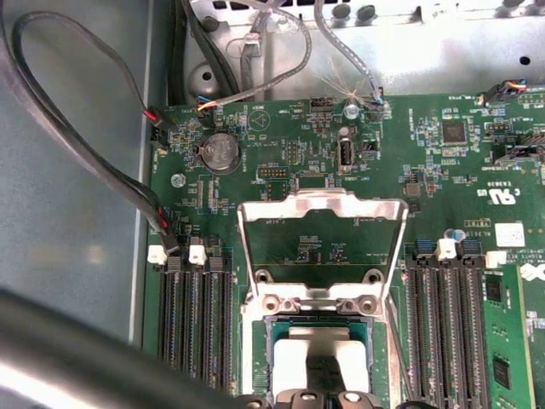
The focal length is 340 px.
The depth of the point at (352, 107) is 17.8 centimetres.
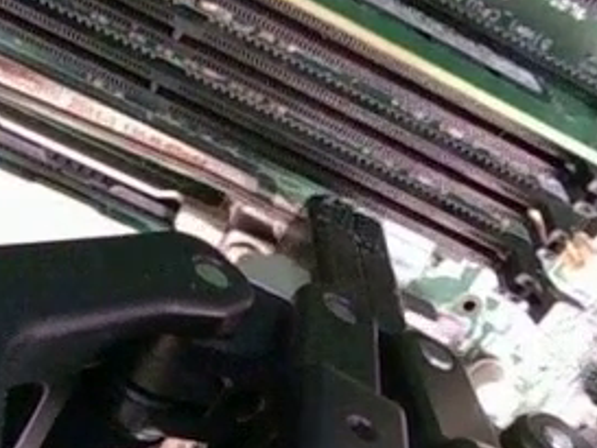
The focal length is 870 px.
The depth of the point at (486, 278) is 16.9 centimetres.
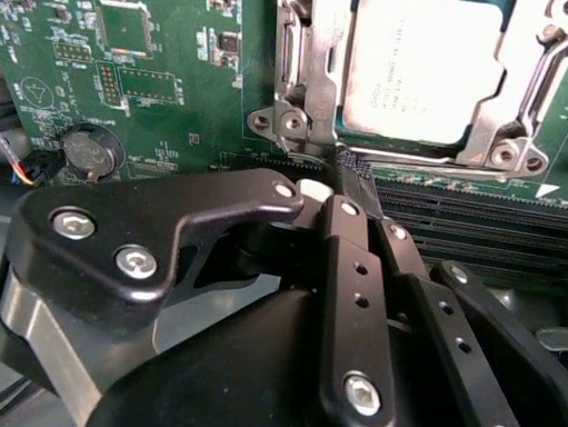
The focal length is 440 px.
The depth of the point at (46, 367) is 7.5 centimetres.
